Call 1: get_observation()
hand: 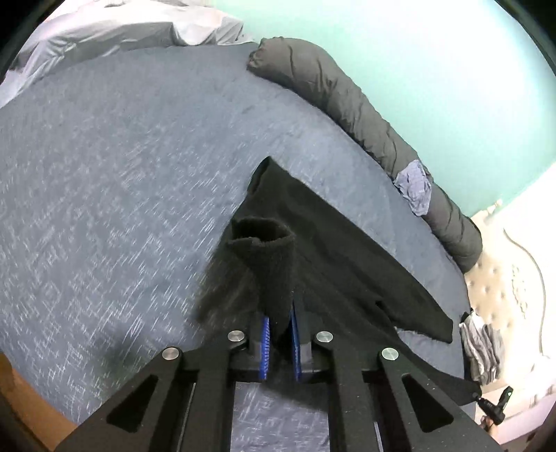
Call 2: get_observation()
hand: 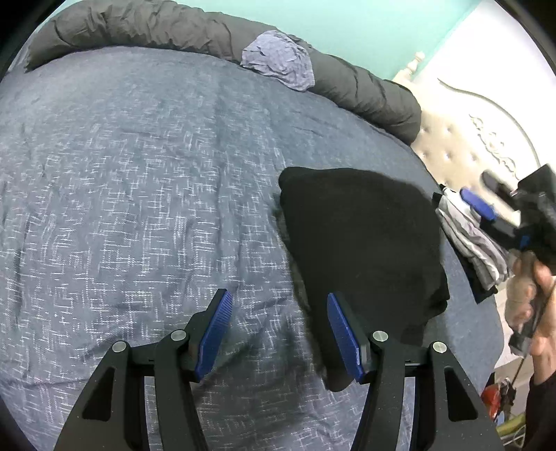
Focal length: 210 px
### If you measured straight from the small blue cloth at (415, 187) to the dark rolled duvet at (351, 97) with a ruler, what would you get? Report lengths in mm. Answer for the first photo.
537 millimeters

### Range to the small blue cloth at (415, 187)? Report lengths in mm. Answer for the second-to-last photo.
891 millimeters

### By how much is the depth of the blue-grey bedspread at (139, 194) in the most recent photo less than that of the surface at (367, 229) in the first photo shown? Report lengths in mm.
343 millimeters

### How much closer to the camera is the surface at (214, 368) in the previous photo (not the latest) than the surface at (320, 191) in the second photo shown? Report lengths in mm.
120 millimeters

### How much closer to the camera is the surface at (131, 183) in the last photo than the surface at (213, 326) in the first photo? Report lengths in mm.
32 millimeters

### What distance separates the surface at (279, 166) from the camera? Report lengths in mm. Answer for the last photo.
297 millimeters

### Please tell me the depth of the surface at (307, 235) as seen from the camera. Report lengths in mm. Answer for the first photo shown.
348 millimeters

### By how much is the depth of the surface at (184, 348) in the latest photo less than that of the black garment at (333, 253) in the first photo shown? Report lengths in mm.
301 millimeters

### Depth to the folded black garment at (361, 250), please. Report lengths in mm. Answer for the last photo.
155 millimeters

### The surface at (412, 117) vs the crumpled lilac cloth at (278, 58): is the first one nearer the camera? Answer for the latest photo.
No

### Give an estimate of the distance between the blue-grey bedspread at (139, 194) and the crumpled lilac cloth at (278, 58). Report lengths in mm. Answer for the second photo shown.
669 millimeters

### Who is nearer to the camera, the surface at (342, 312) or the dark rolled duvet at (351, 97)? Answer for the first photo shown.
The surface at (342, 312)

